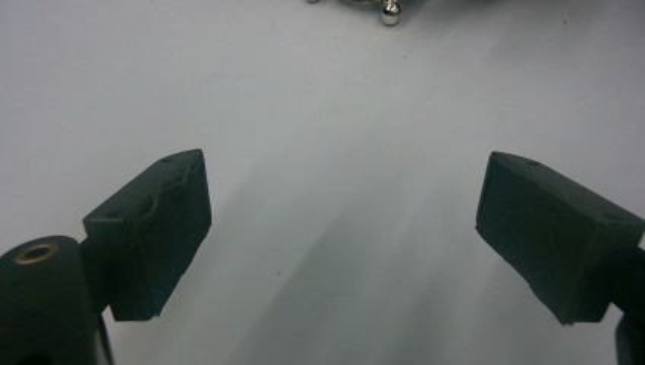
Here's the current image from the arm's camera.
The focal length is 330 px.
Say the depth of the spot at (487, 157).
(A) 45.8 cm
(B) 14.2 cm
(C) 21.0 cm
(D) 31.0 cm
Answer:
(B) 14.2 cm
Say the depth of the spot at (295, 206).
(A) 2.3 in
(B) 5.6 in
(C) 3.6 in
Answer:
(B) 5.6 in
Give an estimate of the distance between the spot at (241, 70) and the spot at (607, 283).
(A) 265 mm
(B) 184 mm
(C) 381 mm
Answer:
(B) 184 mm
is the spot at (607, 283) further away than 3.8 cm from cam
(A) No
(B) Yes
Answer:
(B) Yes
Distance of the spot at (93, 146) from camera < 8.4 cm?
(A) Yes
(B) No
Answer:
(B) No
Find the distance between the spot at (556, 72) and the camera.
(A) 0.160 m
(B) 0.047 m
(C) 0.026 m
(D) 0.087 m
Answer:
(A) 0.160 m
